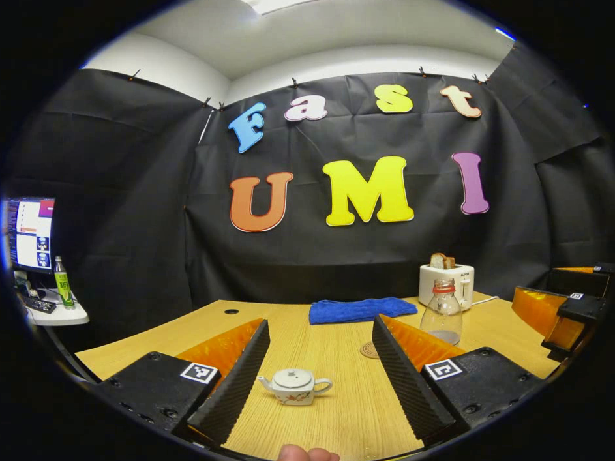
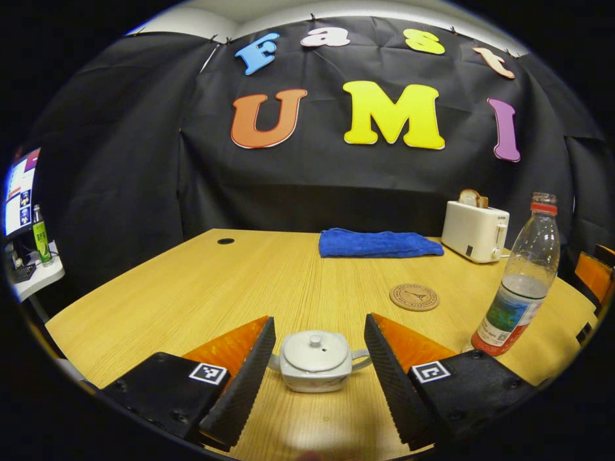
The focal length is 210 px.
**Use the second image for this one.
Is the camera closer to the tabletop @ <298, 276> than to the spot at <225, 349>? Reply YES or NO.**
NO

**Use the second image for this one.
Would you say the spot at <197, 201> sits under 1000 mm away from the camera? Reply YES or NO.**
YES

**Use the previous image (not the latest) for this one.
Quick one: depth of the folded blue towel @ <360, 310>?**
It's roughly 591 mm from the lens.

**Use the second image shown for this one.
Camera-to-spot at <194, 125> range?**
Roughly 687 mm from the viewpoint.

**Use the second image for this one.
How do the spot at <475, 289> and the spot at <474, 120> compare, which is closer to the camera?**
Closer: the spot at <475, 289>

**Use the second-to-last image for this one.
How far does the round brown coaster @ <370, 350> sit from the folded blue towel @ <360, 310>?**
Somewhere around 232 mm.

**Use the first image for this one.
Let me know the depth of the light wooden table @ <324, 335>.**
That's 471 mm.

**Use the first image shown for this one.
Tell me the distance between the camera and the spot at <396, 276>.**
Estimated at 691 mm.

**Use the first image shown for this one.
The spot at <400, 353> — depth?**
It's roughly 84 mm from the lens.

